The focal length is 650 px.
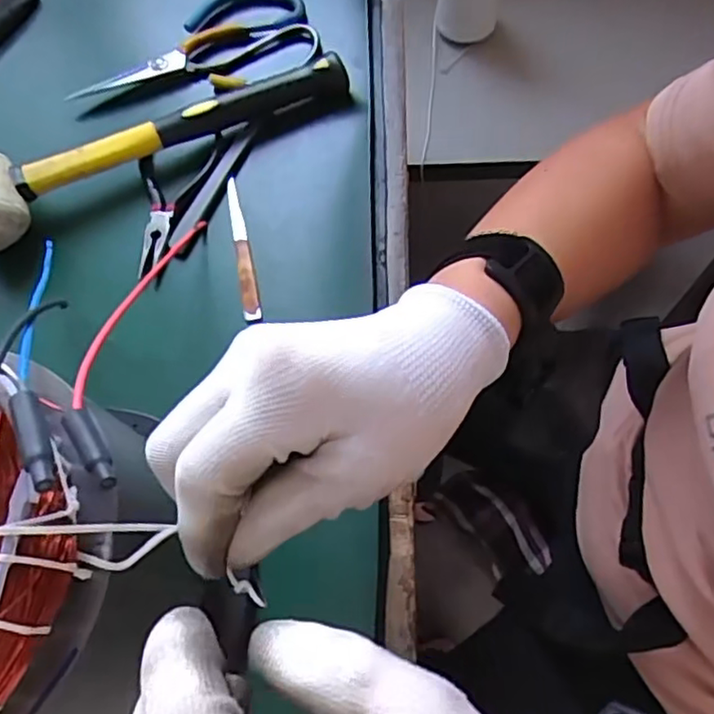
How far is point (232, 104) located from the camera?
459mm

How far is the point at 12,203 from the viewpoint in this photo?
429 millimetres

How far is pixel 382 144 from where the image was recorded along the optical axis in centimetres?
47.0

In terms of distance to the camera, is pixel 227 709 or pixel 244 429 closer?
pixel 227 709

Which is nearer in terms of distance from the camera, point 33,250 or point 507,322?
point 507,322

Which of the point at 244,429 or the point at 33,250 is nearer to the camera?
the point at 244,429

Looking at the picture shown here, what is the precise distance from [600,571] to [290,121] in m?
0.393

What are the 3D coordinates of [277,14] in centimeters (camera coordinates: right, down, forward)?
(-6.6, -28.8, 54.1)

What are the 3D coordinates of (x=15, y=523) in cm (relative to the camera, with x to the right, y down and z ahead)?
(-10.1, 4.9, 20.0)

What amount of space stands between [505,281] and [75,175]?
334mm

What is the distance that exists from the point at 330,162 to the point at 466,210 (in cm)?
28.0

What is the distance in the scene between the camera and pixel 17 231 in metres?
0.436

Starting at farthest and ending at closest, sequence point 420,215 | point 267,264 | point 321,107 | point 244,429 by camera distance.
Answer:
point 420,215
point 321,107
point 267,264
point 244,429

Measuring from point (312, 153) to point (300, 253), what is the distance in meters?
0.086

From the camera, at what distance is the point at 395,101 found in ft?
1.601

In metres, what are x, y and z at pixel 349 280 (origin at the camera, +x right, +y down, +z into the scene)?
(-0.004, -0.052, 0.432)

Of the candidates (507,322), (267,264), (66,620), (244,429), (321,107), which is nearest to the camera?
(244,429)

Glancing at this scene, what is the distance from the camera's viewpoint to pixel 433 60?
71.8cm

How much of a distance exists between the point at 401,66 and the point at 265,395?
0.391 metres

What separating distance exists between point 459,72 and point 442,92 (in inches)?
1.16

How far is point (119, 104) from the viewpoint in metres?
0.512

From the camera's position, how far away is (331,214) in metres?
0.452

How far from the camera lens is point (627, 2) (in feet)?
2.538
